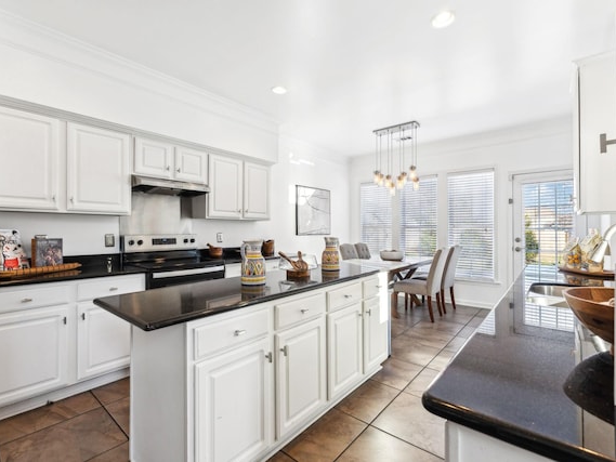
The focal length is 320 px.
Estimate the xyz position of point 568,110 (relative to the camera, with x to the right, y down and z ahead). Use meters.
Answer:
(3.28, -1.51, 3.96)

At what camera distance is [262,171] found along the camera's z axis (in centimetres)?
417

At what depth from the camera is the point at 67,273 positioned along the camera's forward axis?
245 centimetres

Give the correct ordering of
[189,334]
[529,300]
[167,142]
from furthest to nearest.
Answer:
[167,142] > [529,300] > [189,334]

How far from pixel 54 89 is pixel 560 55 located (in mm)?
4181

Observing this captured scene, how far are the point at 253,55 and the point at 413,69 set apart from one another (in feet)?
4.83

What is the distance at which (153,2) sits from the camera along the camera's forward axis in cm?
211

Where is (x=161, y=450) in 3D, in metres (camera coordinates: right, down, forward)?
(-0.66, 0.99, 1.43)

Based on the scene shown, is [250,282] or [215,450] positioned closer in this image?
[215,450]

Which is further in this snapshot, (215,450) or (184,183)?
(184,183)

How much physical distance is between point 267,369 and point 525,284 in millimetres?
1773

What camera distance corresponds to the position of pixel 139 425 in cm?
155

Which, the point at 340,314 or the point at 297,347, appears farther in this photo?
the point at 340,314

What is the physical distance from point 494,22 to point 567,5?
43 centimetres

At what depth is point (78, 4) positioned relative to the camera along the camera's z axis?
2.14 m

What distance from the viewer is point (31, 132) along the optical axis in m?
2.38

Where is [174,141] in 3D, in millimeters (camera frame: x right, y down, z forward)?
(-1372, -925, 3254)

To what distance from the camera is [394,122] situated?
439 centimetres

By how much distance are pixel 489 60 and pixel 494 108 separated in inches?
51.4

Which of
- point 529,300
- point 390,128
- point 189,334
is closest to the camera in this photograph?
point 189,334

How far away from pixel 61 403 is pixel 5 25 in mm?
2746

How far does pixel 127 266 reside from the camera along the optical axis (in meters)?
2.94

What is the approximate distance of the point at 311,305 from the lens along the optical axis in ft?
6.22
